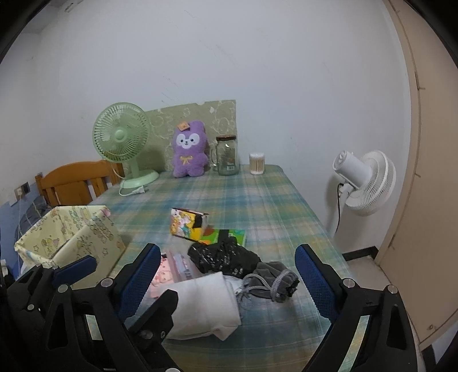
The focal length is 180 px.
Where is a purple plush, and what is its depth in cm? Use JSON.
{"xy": [189, 153], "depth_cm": 62.2}
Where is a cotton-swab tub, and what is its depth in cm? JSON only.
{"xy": [257, 164], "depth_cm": 61.2}
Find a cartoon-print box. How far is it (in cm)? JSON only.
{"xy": [189, 223], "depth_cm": 31.3}
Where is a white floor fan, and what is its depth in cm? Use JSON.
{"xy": [366, 183], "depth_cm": 52.7}
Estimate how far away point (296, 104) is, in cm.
61.7
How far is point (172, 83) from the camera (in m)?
0.59
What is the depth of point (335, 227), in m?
0.71
